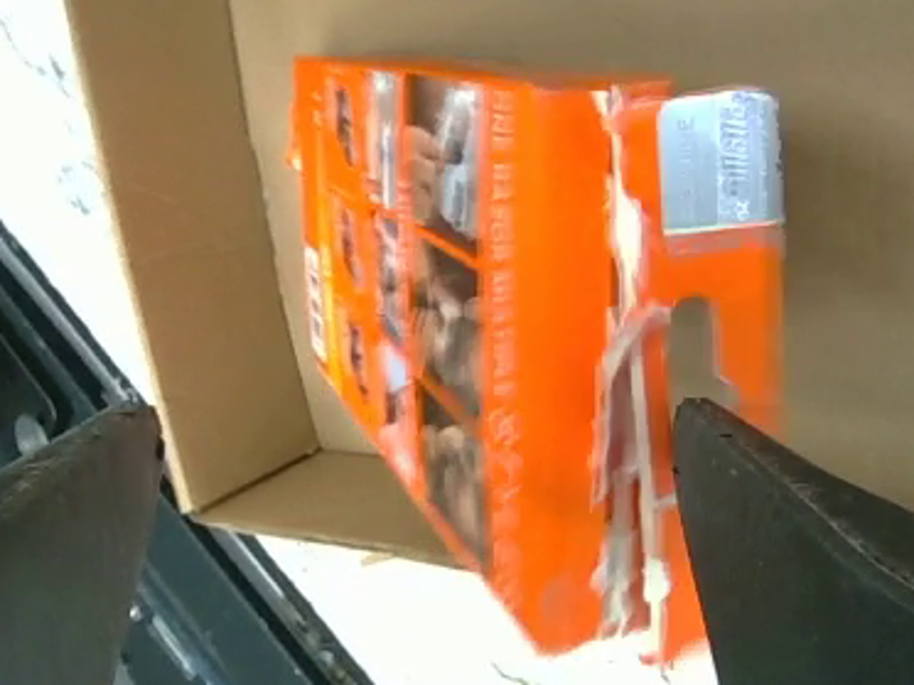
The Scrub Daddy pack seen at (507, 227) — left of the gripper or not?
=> No.
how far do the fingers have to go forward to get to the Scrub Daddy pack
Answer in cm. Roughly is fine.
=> 3 cm.
